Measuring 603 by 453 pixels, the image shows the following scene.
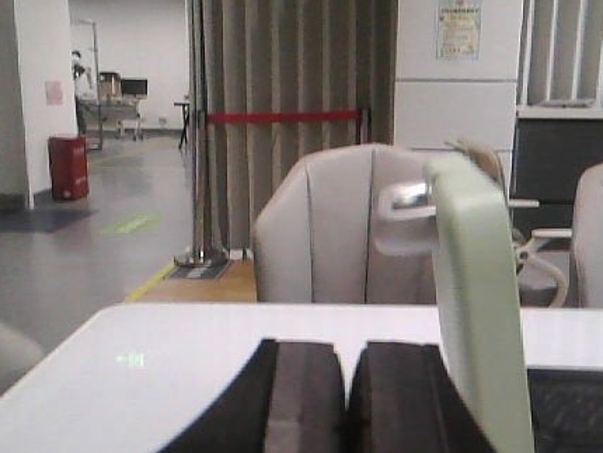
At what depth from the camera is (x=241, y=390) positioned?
9.9cm

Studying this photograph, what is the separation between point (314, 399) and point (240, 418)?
1.2 cm

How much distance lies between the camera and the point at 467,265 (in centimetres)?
32.5

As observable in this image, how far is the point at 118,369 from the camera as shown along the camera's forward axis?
0.738 meters

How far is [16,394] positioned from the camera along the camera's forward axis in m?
0.683

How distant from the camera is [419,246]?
0.383 metres

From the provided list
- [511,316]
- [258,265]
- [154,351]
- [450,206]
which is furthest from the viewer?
[258,265]

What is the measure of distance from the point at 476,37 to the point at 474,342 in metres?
2.922

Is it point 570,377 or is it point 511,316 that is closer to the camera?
point 511,316

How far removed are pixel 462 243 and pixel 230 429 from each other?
25.6cm

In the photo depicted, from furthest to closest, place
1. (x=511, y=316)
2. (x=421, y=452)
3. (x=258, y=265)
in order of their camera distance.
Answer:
(x=258, y=265) > (x=511, y=316) > (x=421, y=452)

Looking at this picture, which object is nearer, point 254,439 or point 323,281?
point 254,439

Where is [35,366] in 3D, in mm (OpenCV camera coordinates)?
(-287, 152, 771)

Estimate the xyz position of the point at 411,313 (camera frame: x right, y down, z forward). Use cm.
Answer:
(14.4, 11.4, 89.0)

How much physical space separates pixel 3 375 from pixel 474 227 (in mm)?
598

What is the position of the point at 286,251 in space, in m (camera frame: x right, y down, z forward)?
(-0.030, 0.052, 1.405)

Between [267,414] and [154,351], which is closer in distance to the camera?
[267,414]

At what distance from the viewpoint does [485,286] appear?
1.059 feet

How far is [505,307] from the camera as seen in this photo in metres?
0.323

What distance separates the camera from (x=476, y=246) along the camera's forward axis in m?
0.325

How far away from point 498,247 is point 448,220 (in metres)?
0.031

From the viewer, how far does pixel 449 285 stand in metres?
0.349

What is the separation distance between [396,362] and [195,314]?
0.816m
